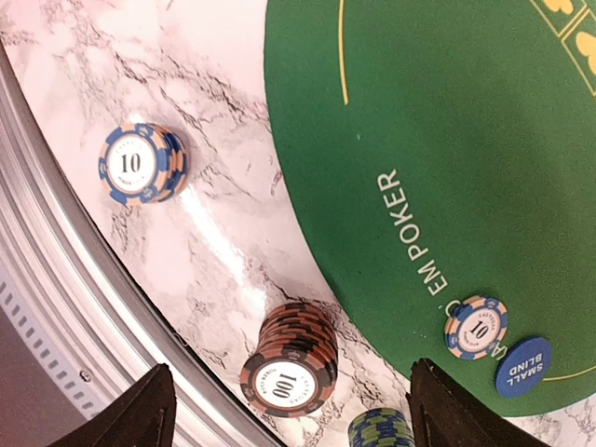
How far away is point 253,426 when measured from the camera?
187 millimetres

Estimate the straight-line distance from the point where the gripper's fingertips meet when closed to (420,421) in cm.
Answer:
4.3

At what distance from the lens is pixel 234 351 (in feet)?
0.565

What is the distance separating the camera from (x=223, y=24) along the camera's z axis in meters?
0.143

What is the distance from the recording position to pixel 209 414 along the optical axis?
0.186m

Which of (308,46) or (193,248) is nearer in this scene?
(308,46)

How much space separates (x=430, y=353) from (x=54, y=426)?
331mm

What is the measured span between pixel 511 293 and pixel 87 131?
10.49 inches

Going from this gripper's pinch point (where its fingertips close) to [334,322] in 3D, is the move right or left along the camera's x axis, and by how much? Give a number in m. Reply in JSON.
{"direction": "right", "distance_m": 0.023}

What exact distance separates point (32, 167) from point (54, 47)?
0.080 metres

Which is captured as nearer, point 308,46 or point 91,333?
point 308,46

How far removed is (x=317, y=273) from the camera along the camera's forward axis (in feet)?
0.531

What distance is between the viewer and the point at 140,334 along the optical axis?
7.00 inches

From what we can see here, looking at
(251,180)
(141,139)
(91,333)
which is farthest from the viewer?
(91,333)

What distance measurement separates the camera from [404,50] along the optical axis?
139 millimetres

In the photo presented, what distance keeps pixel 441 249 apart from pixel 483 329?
0.057 meters

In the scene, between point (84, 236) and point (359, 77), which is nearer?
point (359, 77)

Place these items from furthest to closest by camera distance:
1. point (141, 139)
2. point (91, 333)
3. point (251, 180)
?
point (91, 333) → point (251, 180) → point (141, 139)

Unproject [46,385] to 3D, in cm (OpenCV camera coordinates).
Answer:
(-20.9, 14.0, 19.3)

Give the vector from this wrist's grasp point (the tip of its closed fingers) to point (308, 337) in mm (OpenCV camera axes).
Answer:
(7, -2, 37)

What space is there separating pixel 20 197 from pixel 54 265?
0.180ft

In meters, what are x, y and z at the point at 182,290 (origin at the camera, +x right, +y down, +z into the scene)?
(-0.059, 0.038, 0.167)

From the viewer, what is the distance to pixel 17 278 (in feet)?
0.580

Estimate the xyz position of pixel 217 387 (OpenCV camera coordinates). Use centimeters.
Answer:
(-4.7, 10.6, 18.2)

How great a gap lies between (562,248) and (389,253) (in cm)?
12.0

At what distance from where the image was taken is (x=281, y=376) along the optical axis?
0.408ft

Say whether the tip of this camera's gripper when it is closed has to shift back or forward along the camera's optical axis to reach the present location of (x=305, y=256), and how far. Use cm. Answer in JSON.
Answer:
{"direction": "forward", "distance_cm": 6.7}
